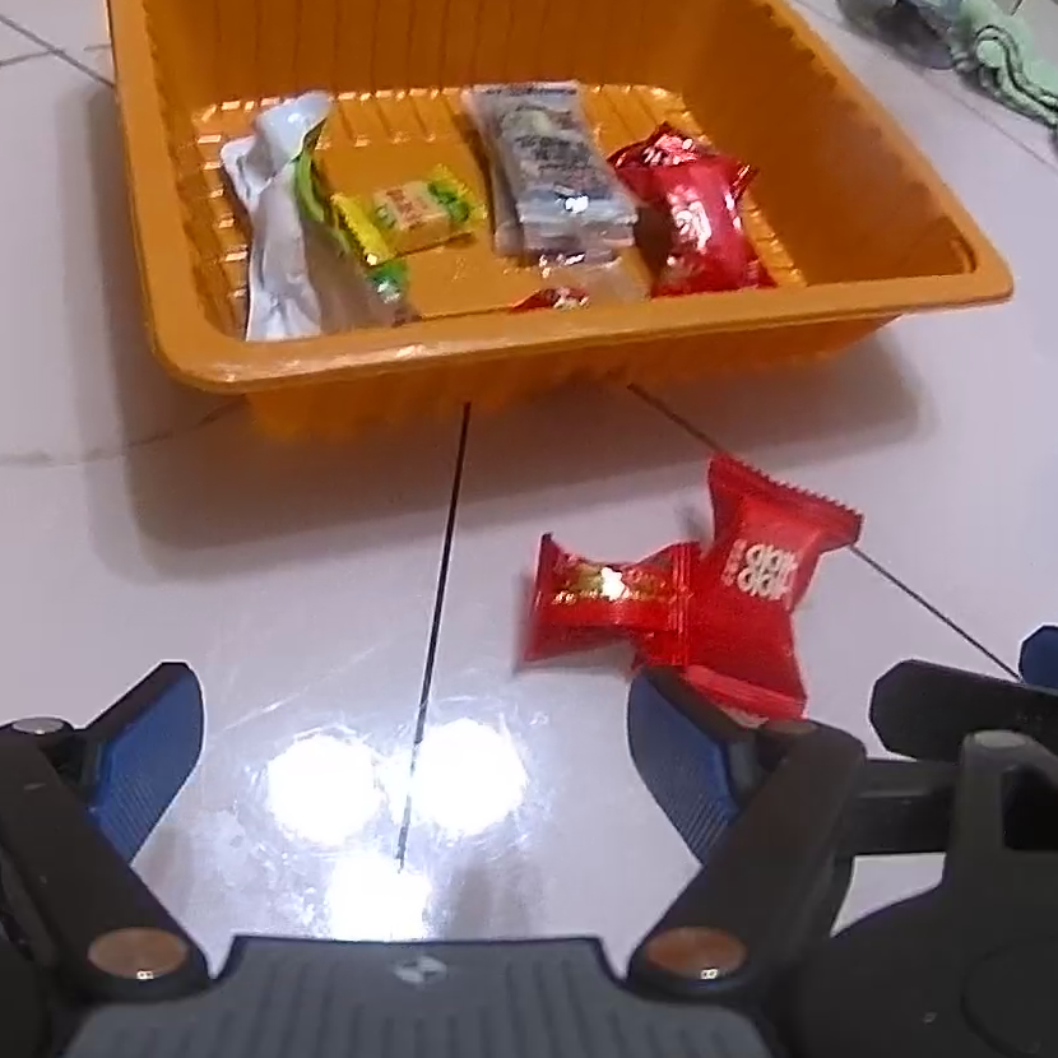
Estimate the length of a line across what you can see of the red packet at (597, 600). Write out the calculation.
Real size ≈ 4.2 cm
Edges: (530, 597), (686, 604)
Apparent size = √((686 − 530)² + (604 − 597)²) = 156 px
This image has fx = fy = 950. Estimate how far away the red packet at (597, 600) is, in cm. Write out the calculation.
Distance from the camera = focal length × real size ÷ apparent size = 950 × 4.2 ÷ 156 = 25.6 cm
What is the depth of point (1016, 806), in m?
0.078
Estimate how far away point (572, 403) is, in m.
0.300
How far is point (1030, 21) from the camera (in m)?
0.634
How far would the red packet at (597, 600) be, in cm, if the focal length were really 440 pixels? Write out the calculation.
Distance from the camera = focal length × real size ÷ apparent size = 440 × 4.2 ÷ 156 = 11.8 cm
